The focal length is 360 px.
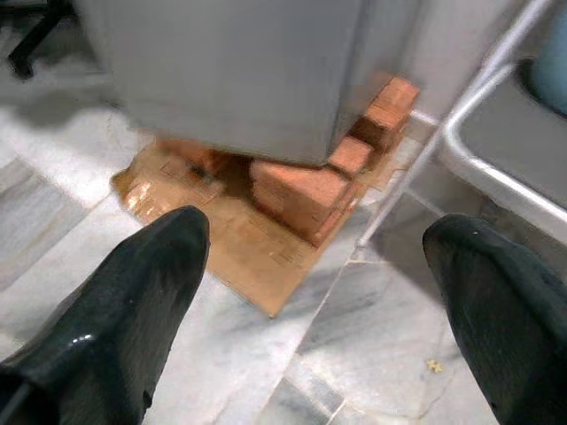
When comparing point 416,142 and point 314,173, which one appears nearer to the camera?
point 314,173

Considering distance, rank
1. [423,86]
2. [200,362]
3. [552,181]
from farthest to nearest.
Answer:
[423,86] > [200,362] > [552,181]

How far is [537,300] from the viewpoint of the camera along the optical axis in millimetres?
62

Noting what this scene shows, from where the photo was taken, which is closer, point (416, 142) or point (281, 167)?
point (281, 167)

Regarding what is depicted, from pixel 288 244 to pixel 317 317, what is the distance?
7.66 inches

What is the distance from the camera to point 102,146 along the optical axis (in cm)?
106.5

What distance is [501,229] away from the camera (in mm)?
920

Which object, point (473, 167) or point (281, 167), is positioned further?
point (281, 167)

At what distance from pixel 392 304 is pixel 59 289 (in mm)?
798

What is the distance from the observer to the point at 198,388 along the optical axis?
2.454 feet

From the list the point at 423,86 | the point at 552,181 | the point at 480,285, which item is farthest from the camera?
the point at 423,86

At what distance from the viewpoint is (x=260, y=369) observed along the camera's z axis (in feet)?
2.534

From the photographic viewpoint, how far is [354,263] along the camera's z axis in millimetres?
910

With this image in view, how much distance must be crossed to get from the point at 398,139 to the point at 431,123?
0.103m

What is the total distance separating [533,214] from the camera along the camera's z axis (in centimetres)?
53.3

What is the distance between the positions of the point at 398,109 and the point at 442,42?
7.58 inches

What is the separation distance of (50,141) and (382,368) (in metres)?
1.107

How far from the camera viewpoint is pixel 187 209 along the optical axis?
3.84 inches

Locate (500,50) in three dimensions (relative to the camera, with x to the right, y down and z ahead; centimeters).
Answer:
(40.9, -29.6, 67.5)

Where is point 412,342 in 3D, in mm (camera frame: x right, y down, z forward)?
(296, 310, 821)

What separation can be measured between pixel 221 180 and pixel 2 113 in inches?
29.40

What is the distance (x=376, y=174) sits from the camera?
3.470ft

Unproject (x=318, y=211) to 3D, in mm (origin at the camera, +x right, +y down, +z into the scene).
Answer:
(77, 8, 799)
